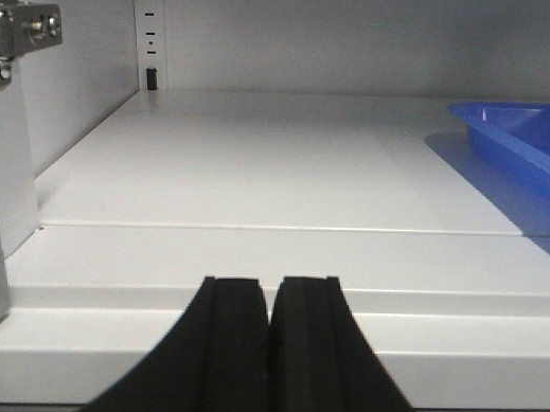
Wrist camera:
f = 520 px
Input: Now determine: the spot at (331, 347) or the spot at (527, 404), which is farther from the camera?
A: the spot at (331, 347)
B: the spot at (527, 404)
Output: B
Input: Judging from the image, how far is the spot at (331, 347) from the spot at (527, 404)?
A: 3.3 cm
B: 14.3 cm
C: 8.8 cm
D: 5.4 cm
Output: B
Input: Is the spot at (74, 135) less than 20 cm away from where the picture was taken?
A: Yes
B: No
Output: B
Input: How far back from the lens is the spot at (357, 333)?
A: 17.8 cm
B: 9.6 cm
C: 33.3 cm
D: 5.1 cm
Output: B
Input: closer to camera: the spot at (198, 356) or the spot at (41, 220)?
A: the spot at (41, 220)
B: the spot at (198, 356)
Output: B
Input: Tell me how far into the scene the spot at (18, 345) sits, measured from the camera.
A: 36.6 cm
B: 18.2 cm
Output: B
